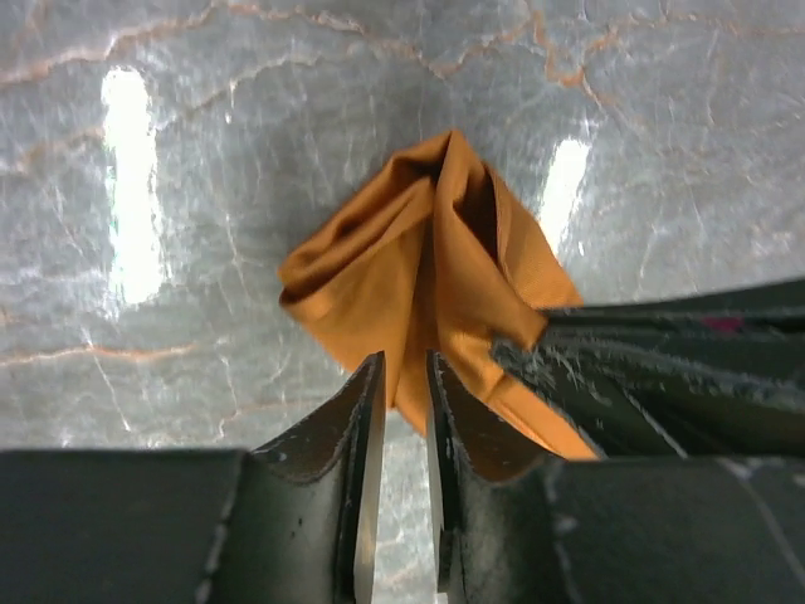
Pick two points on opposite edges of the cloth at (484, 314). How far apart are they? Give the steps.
Physical span: about 8.8 cm
Edge pixels: (389, 405), (550, 252)
Span in the image = sqrt((550 - 389)^2 + (405 - 252)^2) = 222 px
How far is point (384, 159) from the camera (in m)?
0.169
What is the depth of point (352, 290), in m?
0.170
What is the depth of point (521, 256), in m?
0.181
